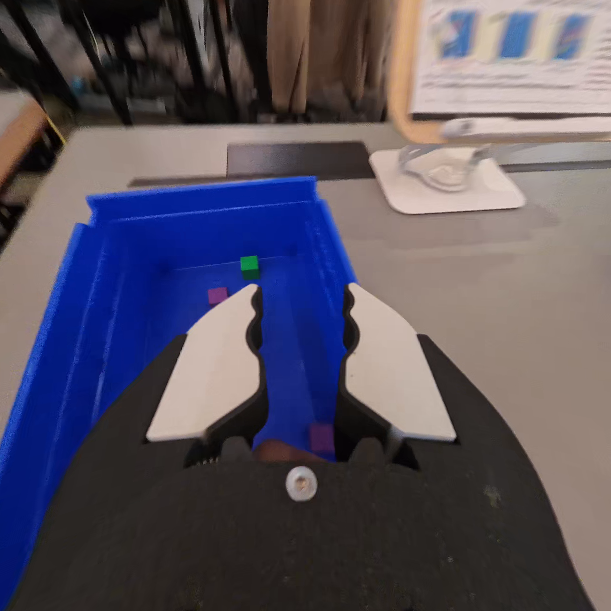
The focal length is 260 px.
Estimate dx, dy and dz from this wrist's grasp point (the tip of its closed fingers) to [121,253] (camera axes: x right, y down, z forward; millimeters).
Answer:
(-183, -42, 113)

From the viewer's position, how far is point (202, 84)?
1802 mm

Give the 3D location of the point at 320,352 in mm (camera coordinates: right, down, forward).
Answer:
(16, 49, 271)

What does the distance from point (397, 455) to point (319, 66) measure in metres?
1.838

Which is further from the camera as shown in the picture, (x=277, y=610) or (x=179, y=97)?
(x=179, y=97)

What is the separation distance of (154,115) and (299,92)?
1.308 m

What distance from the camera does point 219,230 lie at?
0.284m

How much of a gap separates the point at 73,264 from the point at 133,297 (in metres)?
0.069

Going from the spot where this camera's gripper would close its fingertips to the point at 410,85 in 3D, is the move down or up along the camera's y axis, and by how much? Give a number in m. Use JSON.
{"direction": "up", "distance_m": 0.208}

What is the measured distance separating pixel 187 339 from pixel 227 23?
13.544 ft

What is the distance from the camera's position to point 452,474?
54 mm

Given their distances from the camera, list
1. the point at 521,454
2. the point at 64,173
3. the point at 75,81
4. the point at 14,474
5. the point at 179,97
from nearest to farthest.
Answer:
the point at 521,454, the point at 14,474, the point at 64,173, the point at 179,97, the point at 75,81

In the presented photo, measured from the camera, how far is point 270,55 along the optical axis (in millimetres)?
1217

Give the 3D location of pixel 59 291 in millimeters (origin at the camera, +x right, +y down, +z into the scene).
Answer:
(-173, -10, 181)

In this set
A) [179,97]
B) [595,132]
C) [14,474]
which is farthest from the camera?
[179,97]

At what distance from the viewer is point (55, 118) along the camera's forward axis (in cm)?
180.0

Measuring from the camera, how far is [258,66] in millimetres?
1446

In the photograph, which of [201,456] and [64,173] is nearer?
[201,456]

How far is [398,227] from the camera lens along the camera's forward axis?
37.5 centimetres

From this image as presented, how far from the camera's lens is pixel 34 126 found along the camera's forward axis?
42.0cm

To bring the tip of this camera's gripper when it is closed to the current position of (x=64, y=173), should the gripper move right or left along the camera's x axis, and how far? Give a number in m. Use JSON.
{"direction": "left", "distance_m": 0.377}

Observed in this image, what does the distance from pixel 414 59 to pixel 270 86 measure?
4.600 feet

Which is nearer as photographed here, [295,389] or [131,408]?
[131,408]

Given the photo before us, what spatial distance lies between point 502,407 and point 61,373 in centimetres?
36.9

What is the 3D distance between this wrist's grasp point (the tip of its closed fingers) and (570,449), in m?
0.299

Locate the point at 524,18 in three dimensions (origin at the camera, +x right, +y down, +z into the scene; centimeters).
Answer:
(20.4, -26.7, 23.8)

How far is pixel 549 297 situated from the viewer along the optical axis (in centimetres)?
32.2
